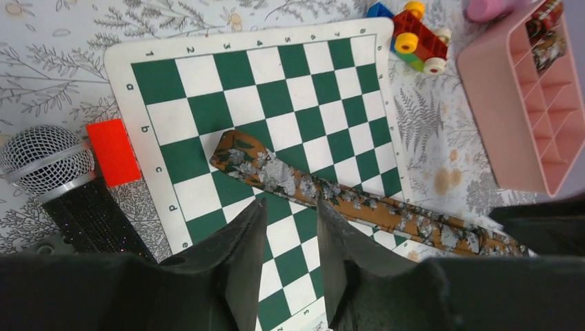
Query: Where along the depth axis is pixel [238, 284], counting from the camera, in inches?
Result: Around 3.1 in
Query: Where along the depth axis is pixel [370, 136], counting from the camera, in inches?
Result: Around 15.8 in
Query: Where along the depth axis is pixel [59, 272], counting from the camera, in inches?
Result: Around 1.3 in
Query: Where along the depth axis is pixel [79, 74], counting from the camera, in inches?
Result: Around 9.3 in
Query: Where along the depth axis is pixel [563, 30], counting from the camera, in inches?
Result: Around 21.3 in
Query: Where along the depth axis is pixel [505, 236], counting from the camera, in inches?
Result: Around 23.5 in
